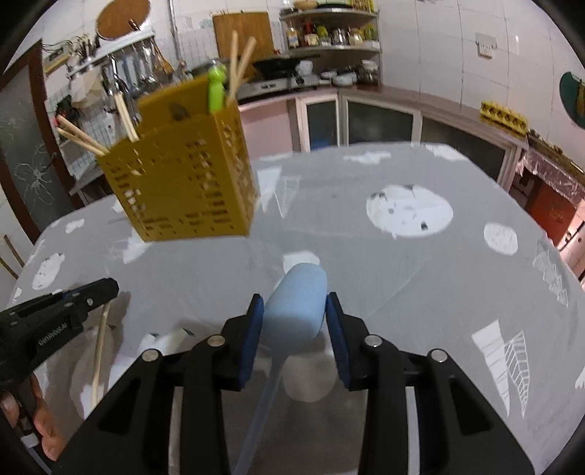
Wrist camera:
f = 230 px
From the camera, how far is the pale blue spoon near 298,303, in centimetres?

10.6cm

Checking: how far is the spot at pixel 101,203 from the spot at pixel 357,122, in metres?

1.347m

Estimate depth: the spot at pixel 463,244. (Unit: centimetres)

18.5cm

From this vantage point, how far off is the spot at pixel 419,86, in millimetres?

1141mm

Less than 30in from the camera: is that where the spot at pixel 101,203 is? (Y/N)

Y

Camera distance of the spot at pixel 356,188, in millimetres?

267mm

